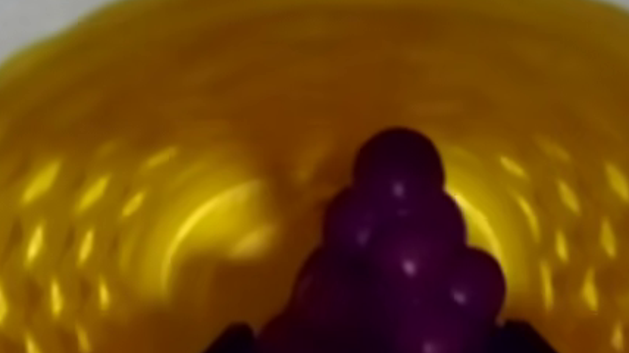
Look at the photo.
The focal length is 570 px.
### Which sits in front relative to the camera, pixel 570,134 or pixel 175,169? Answer in a sentence.
In the depth comparison of pixel 570,134 and pixel 175,169, the closer one is pixel 570,134.

### Which sits in front relative to the camera, pixel 131,193 or pixel 31,281? Answer in a sentence.
In the depth comparison of pixel 131,193 and pixel 31,281, the closer one is pixel 31,281.

### Which sits in front relative to the camera, pixel 290,2 or pixel 59,193? Answer in a sentence.
In the depth comparison of pixel 290,2 and pixel 59,193, the closer one is pixel 290,2.

### At what distance from the camera does pixel 228,49 appear? Tell me briefly.
The depth at pixel 228,49 is 4.7 in.

### Can you estimate how far pixel 131,193 is from pixel 290,2? Answer in a sentence.
Measured point to point, pixel 290,2 and pixel 131,193 are 3.3 in apart.

### Pixel 570,134 is how far from pixel 31,281? Tell me briefly.
The distance from pixel 31,281 to pixel 570,134 is 5.6 in.

